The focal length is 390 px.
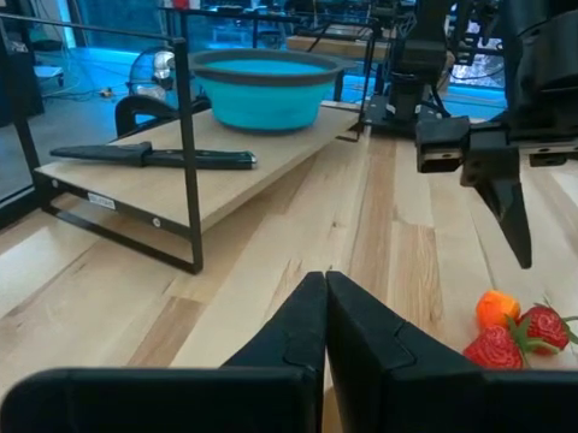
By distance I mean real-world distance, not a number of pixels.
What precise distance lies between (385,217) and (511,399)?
40.2 cm

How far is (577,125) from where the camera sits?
238 millimetres

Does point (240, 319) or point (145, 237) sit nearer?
point (240, 319)

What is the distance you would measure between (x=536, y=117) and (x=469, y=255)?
16.0 cm

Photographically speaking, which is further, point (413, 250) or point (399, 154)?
point (399, 154)

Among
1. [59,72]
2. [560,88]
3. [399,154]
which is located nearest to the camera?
[560,88]

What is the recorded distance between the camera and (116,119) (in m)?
0.65

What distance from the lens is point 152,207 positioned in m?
0.33

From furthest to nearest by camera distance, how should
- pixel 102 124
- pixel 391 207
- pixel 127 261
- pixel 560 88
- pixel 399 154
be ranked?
pixel 102 124 > pixel 399 154 > pixel 391 207 > pixel 127 261 > pixel 560 88

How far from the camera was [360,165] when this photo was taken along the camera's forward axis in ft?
1.81

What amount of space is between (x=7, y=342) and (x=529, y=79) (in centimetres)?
37.7

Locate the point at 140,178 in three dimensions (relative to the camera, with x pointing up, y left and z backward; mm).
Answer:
(36, 142, -375)

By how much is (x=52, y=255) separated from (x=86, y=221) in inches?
2.21

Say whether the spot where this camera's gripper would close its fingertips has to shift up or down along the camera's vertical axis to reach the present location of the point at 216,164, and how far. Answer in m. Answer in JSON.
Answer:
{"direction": "up", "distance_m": 0.073}

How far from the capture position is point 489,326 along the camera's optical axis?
0.846ft

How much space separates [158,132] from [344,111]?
292 mm

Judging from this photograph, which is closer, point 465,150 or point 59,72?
point 465,150

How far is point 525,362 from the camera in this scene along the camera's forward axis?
0.25m

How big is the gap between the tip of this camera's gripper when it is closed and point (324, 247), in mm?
264

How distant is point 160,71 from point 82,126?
30.41 inches

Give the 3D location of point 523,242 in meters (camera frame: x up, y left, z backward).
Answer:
(-0.016, -0.146, -0.239)

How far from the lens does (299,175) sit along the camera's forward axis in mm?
512

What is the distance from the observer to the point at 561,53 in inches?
8.08

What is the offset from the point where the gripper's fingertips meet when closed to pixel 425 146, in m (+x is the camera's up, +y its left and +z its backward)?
(0.068, -0.080, -0.152)

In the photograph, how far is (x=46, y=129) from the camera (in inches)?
112.81

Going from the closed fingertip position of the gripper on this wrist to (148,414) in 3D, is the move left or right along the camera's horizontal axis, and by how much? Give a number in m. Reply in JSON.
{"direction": "left", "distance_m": 0.024}

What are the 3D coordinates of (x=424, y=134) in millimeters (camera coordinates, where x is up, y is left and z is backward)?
(55, -90, -259)
